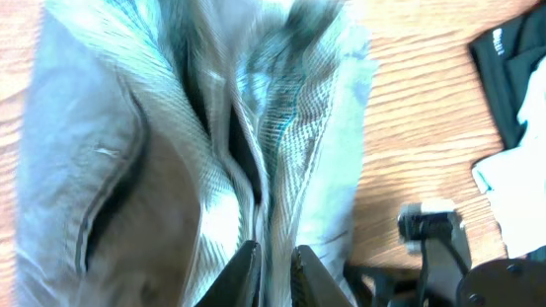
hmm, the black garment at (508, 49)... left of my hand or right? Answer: From what I can see, right.
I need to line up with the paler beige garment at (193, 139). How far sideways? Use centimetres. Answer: Approximately 7.0 cm left.
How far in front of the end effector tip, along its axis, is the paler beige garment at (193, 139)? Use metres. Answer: 0.168 m from the fingertips.
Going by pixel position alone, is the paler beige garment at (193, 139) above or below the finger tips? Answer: In the picture, the paler beige garment at (193, 139) is above the finger tips.
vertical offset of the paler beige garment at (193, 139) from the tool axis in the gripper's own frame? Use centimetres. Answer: It's 4.1 cm down.
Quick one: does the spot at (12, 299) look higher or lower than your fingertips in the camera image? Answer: The spot at (12, 299) is lower in the camera image.
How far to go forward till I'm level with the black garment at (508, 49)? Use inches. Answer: 12.2 in in the pointing direction.
